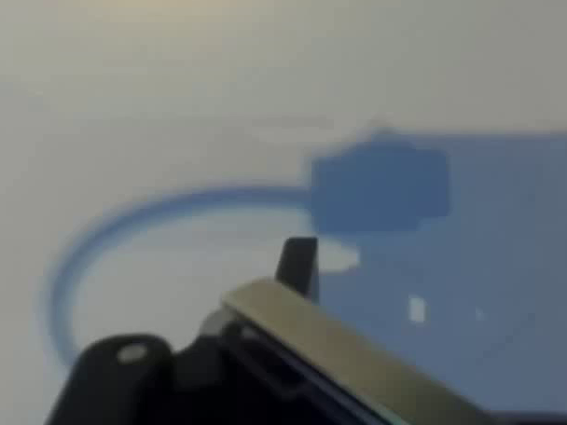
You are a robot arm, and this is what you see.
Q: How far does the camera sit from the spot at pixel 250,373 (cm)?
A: 10.7
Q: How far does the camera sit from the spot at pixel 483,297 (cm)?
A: 23.6
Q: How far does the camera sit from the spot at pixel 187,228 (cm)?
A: 23.4
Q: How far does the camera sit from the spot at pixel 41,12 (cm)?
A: 21.8
